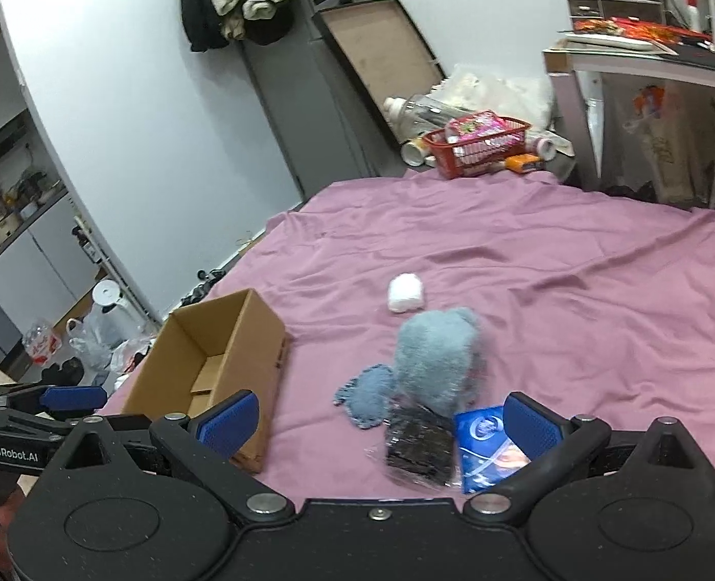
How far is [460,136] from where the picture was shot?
752 millimetres

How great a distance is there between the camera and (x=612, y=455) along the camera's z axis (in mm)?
70

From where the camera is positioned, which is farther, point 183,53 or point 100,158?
point 183,53

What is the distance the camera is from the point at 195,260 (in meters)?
1.565

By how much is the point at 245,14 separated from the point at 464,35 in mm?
738

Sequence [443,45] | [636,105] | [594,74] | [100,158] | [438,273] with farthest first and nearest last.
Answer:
[100,158] → [443,45] → [594,74] → [636,105] → [438,273]

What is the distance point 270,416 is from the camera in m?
0.400

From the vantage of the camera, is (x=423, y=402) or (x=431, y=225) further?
(x=431, y=225)

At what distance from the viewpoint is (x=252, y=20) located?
3.562ft

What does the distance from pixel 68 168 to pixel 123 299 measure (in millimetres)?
583

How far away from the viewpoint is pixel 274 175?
176.9 centimetres

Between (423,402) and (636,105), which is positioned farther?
(636,105)

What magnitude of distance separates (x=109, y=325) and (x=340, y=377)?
146.8cm

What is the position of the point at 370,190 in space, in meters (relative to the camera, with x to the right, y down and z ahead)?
(0.026, -0.202, 0.755)

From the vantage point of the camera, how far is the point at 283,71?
1411mm

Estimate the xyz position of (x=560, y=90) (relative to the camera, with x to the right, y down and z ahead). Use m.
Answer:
(0.319, -0.325, 0.489)

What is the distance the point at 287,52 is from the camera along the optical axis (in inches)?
52.03

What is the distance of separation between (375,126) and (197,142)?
3.119ft

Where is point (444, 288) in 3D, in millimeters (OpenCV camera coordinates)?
(107, -3, 460)

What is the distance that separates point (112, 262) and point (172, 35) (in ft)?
3.332

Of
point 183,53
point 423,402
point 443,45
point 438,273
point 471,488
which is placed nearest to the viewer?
point 471,488

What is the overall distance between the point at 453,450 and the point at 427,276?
25.4cm

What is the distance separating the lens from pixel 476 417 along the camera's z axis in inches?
11.32
